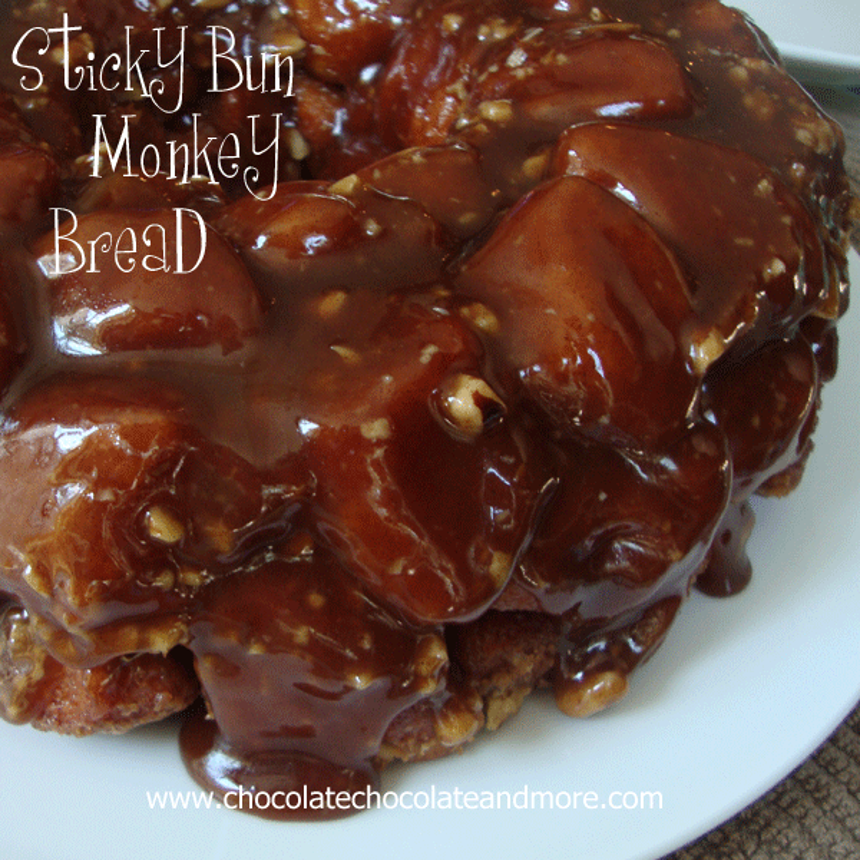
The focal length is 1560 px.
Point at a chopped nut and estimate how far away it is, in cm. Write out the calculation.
Location: (591, 693)
Edge pixels: (556, 703), (627, 682)
Size in the image = √((627 − 556)² + (703 − 682)²) = 74 px
True size ≈ 1.2 cm
Depth = focal length × true size / size in the image = 1560 × 1.2 / 74 = 25.3 cm
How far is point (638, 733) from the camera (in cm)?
25.7
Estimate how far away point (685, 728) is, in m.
0.257
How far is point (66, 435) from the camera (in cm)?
22.3
